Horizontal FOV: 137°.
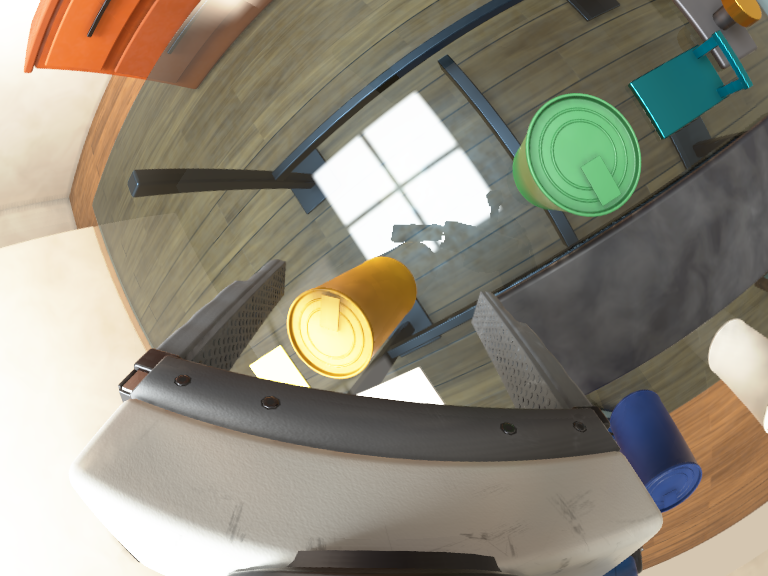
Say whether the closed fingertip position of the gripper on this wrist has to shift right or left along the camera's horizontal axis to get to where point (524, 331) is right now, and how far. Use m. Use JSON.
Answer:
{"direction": "right", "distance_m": 0.074}

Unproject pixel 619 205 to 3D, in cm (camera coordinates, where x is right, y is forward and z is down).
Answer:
(12.4, 13.4, -4.4)

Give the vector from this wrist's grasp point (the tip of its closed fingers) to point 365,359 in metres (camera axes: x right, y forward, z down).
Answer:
(-0.011, 0.006, 0.046)

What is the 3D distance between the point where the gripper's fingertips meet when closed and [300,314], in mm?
62

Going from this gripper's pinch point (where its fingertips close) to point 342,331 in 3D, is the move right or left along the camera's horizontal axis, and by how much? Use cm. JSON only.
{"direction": "left", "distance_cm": 2.7}

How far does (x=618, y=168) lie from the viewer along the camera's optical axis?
132 mm

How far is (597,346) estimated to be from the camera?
0.251 metres

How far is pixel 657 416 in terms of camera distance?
210 millimetres

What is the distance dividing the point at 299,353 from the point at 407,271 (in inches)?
5.17

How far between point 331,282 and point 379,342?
54 mm

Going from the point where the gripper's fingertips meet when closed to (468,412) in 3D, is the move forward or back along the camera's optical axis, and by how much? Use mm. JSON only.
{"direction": "back", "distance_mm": 132}

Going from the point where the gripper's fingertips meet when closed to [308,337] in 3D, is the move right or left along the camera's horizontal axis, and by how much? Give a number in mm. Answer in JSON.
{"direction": "left", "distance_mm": 53}

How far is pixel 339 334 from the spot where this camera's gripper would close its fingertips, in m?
0.041

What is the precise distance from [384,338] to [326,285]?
58 mm

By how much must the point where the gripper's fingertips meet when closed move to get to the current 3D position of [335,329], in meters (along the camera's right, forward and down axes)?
(-0.031, 0.005, 0.025)

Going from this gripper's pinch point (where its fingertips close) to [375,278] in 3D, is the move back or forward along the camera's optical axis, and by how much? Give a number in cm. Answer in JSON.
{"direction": "forward", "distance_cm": 4.2}

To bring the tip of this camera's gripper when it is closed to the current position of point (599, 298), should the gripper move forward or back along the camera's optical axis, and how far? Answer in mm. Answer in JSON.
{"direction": "forward", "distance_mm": 32}

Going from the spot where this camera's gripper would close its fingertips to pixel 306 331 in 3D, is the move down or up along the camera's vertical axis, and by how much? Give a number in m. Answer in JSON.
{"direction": "down", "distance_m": 0.028}

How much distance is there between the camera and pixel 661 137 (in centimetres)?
18.9

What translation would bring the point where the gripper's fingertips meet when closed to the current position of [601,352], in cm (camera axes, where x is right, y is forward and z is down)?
(20.7, 4.2, 5.8)
